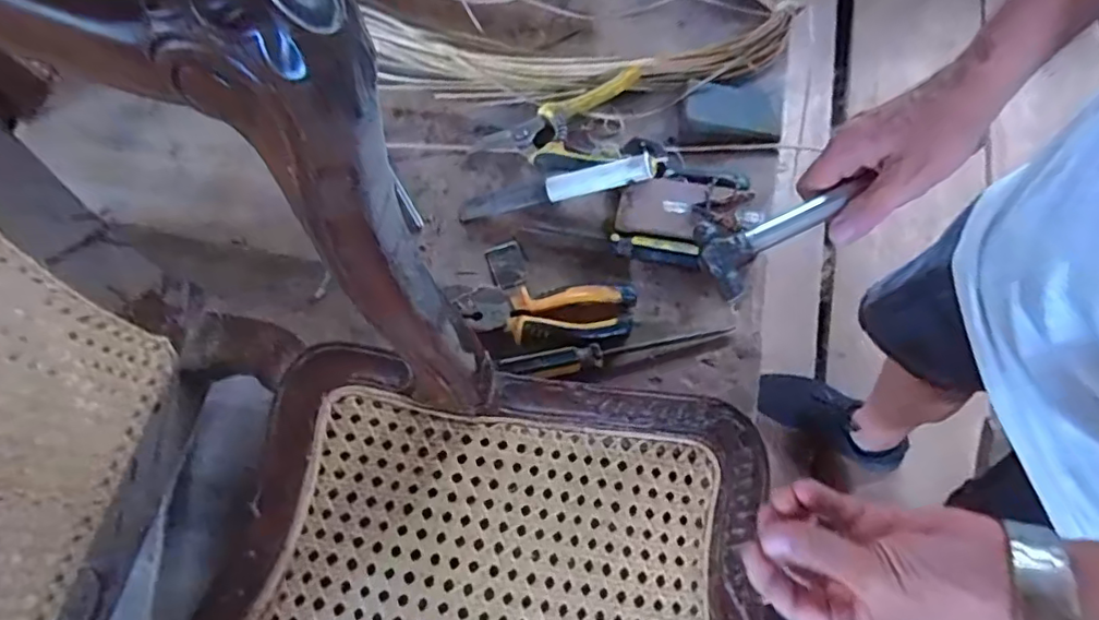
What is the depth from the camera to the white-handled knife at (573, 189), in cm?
57.3
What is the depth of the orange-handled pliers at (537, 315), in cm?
53.7
